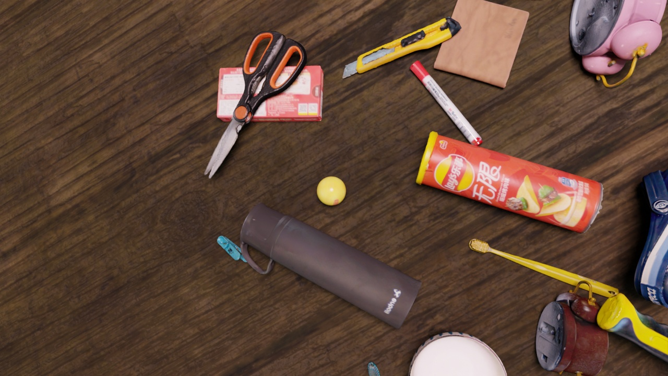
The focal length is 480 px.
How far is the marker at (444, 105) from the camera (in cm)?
66.0
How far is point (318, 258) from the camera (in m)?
0.607
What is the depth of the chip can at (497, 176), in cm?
61.1
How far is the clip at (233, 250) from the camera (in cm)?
68.2
